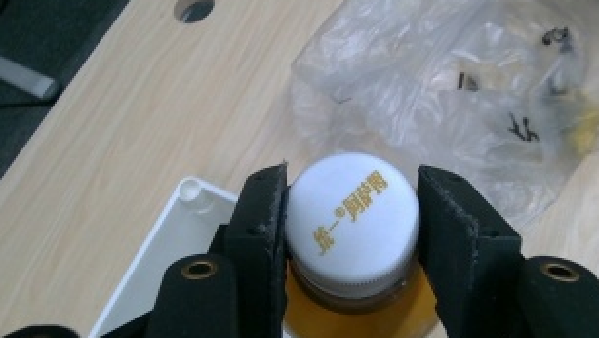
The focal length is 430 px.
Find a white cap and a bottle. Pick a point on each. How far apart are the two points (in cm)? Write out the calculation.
White cap: at (352, 223), depth: about 9.0 cm
Bottle: at (359, 315), depth: about 9.7 cm
Gap across the image: about 2.2 cm
Depth gap = 9.7 - 9.0 = 0.7 cm
Straight-line distance = sqrt(gap across the image^2 + depth gap^2) = sqrt(2.2^2 + 0.7^2) = 2.3 cm
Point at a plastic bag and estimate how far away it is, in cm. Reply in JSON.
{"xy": [457, 77], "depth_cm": 36.4}
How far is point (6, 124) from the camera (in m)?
1.357
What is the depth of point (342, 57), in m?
0.340
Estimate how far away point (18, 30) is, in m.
1.501
